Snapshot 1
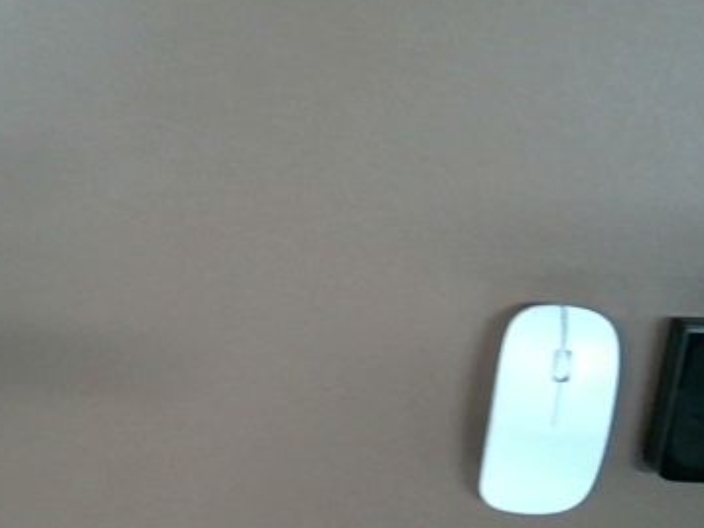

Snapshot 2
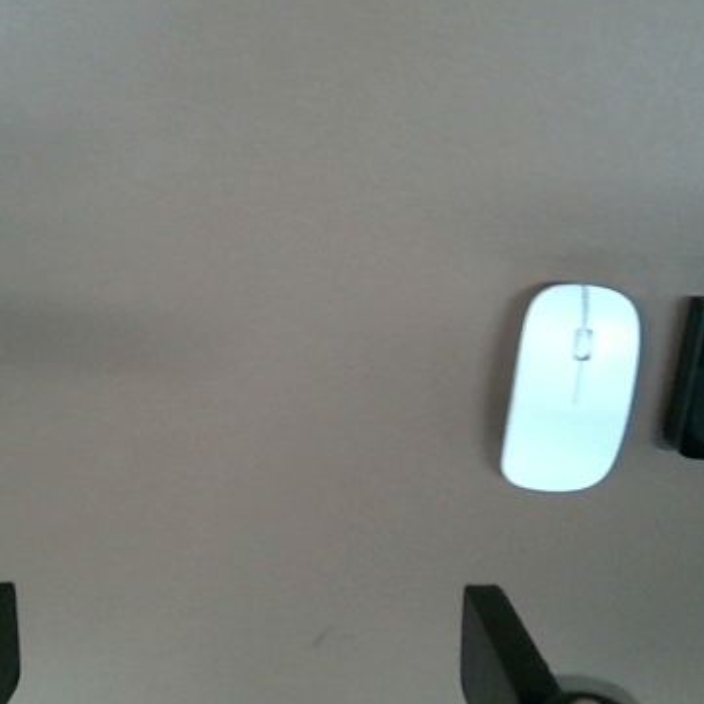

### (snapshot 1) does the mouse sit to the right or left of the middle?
right

